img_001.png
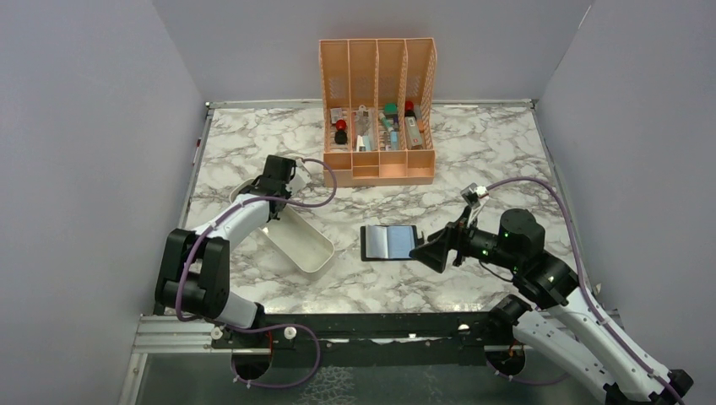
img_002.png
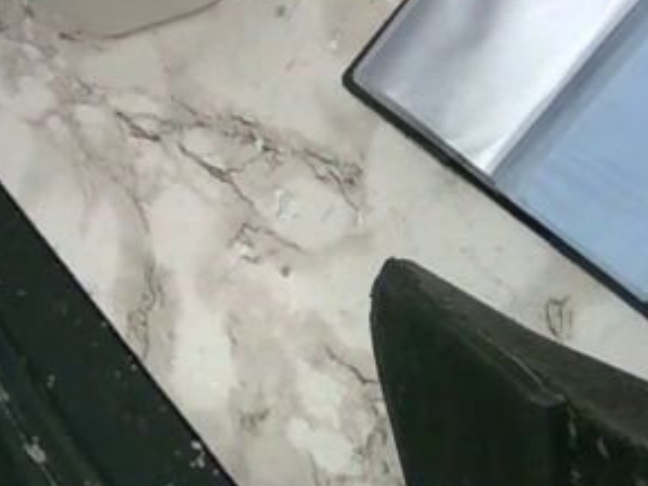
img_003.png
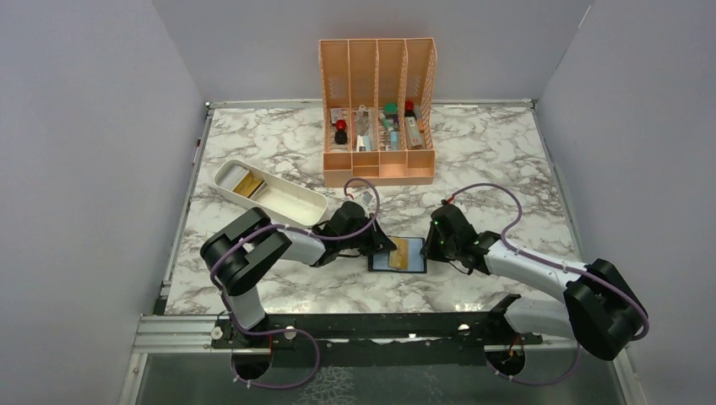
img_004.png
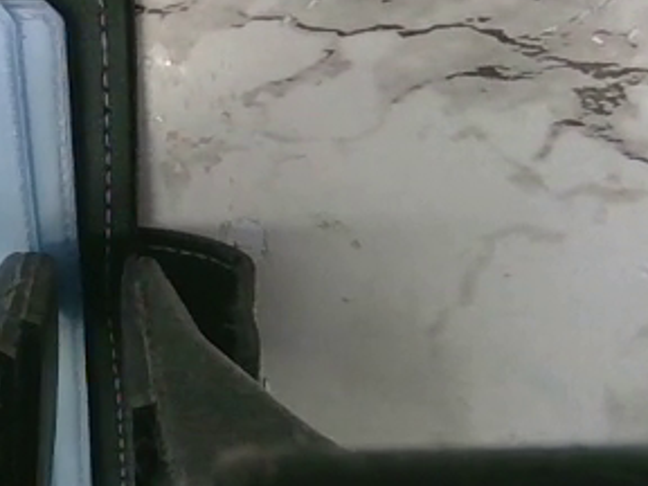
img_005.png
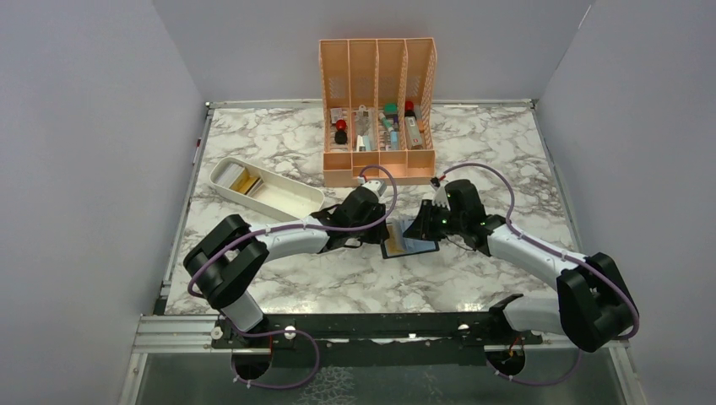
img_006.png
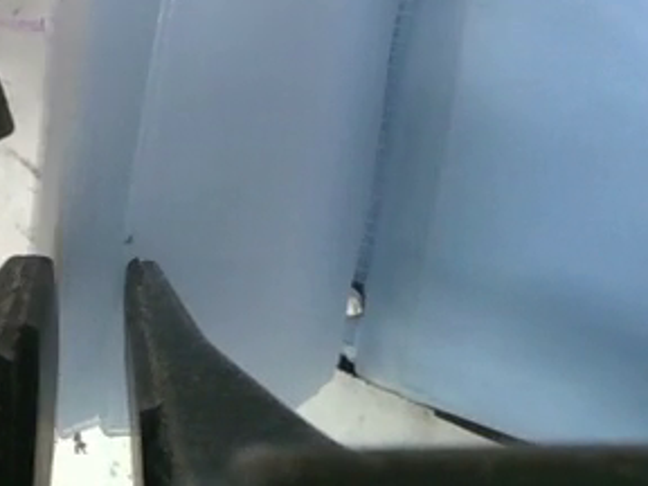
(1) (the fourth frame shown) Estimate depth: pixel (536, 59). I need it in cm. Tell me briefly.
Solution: Seen from the camera, pixel (536, 59) lies at a depth of 13.1 centimeters.
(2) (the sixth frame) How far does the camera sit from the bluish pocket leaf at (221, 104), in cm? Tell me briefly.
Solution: The distance from the camera to the bluish pocket leaf at (221, 104) is 14.5 centimeters.
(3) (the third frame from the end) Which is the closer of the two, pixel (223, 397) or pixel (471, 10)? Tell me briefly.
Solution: Looking at pixel (223, 397) and pixel (471, 10), what sits nearer the lens is pixel (223, 397).
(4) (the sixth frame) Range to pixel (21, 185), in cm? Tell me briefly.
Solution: From where the picture was taken, pixel (21, 185) is about 23.7 centimeters away.
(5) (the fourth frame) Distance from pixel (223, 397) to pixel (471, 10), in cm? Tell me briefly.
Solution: The estimated distance from pixel (223, 397) to pixel (471, 10) is 6.4 centimeters.
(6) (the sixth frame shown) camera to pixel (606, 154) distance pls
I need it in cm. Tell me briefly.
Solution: Pixel (606, 154) lies at roughly 16.2 centimeters from the camera.
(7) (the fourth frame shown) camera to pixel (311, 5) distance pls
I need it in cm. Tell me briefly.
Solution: Pixel (311, 5) is at a depth of 13.1 centimeters.
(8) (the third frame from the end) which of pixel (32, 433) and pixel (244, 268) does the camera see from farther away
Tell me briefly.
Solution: Of pixel (32, 433) and pixel (244, 268), the one with the larger depth is pixel (244, 268).
